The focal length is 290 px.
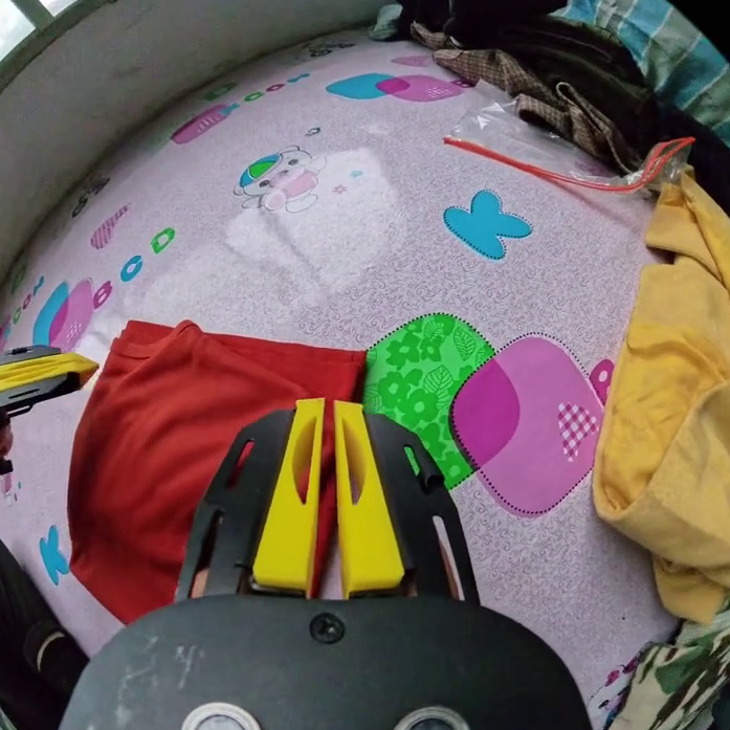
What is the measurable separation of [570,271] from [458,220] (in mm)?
116

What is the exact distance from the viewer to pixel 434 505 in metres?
0.07

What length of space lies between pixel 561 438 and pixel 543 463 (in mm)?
25

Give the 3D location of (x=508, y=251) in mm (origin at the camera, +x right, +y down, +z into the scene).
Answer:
(132, -104, 245)

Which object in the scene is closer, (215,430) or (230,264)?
(215,430)

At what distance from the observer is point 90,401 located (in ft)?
0.66

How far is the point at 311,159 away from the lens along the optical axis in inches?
12.08

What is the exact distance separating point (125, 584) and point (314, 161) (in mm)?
497

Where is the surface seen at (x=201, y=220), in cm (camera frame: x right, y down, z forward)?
(-19.0, -18.0, 29.7)

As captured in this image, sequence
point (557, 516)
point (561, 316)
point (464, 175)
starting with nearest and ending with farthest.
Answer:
point (557, 516) < point (561, 316) < point (464, 175)

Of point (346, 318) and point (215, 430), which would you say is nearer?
point (215, 430)

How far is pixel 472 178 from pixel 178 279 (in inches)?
13.27

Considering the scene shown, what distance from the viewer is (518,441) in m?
0.20

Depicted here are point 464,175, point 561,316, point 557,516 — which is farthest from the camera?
point 464,175

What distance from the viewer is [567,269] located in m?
0.24

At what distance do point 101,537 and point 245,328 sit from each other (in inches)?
9.72

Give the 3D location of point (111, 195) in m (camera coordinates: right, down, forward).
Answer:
(-0.460, -0.342, 0.369)

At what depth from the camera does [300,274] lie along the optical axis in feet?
0.83

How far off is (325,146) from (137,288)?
11.41 inches

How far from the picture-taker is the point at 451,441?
200 millimetres

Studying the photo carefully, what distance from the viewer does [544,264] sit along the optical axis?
24.0 centimetres

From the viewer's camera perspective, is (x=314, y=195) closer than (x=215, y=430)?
No

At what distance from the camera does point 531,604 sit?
0.509 feet
